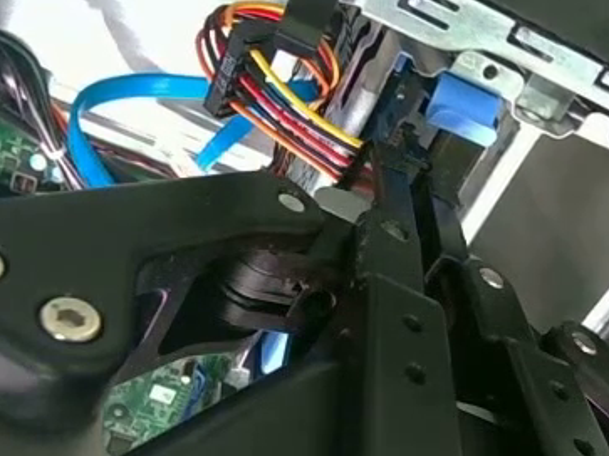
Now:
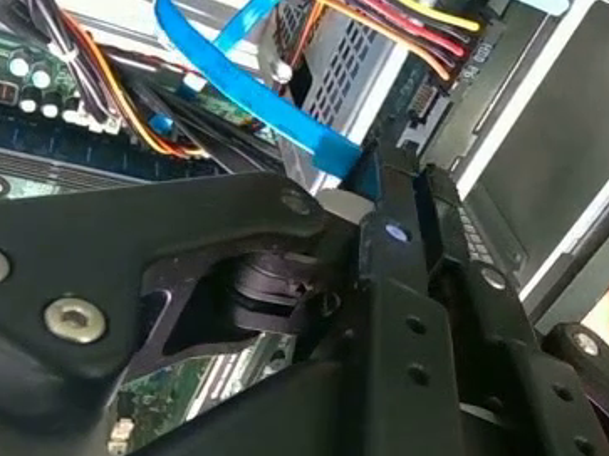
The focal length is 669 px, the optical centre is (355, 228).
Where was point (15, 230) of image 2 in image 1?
on the gripper
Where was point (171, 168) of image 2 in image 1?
hidden
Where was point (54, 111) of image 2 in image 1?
hidden
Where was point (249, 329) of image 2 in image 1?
on the gripper
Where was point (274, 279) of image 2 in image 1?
moved
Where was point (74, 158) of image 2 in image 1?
hidden
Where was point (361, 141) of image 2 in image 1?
hidden
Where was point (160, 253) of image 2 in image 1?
on the gripper
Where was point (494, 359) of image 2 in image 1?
on the gripper
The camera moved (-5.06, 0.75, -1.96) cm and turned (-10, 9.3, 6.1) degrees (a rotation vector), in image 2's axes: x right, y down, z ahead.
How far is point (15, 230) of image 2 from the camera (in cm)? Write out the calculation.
In image 1: it moves with the camera, so can't triangulate
Depth by eye ≈ 7.6 cm
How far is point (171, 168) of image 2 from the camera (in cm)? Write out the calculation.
In image 1: hidden, so can't triangulate
Depth by eye ≈ 32.7 cm
